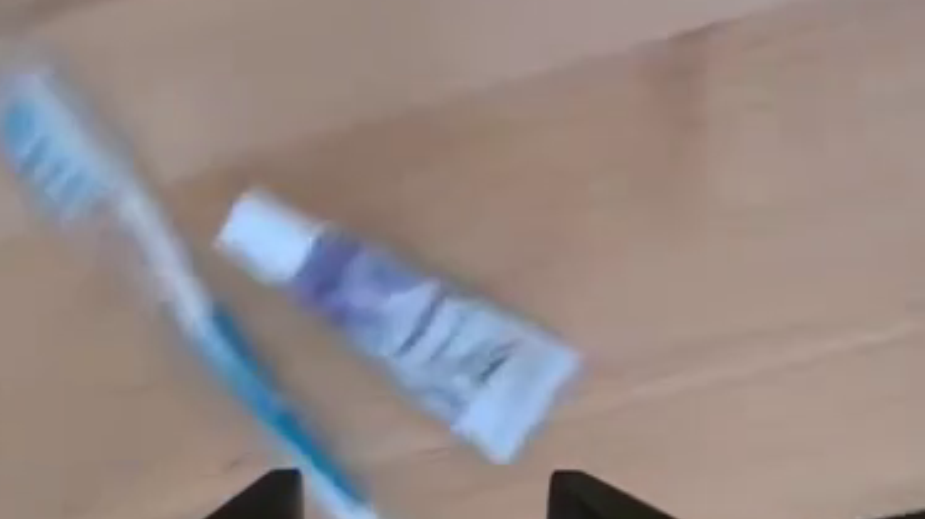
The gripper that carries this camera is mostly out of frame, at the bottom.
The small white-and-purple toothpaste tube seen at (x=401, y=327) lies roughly 4.6 in from the fingertips.
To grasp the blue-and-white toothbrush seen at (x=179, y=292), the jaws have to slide left.
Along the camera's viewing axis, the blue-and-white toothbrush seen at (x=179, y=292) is 8.9 in out.
